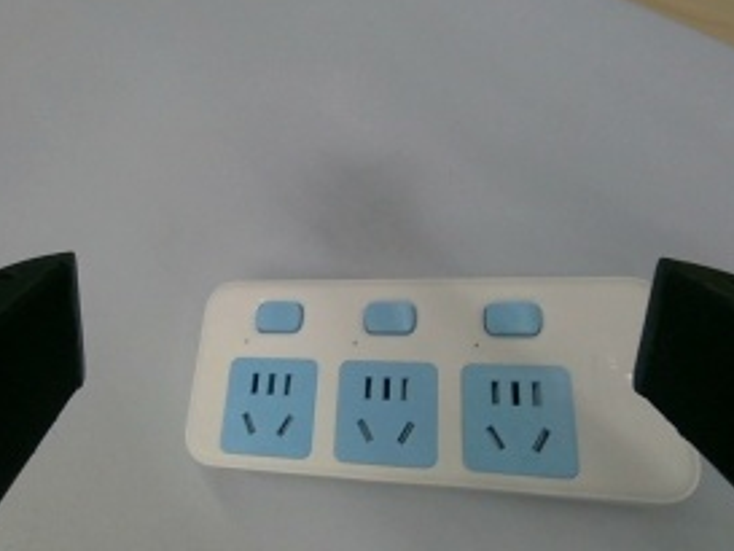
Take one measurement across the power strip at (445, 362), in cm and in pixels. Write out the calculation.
Actual span ≈ 6.8 cm
Opposite edges: (441, 484), (448, 280)
Span in pixels = √((448 - 441)² + (484 - 280)²) = 204 px
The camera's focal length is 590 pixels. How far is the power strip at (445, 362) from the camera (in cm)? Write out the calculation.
Depth = focal length × actual span / span in pixels = 590 × 6.8 / 204 = 19.7 cm
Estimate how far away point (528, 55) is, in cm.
27.3
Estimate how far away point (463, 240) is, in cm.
24.5
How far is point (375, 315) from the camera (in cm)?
21.1
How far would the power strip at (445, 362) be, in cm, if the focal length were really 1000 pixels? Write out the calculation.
Depth = focal length × actual span / span in pixels = 1000 × 6.8 / 204 = 33.3 cm
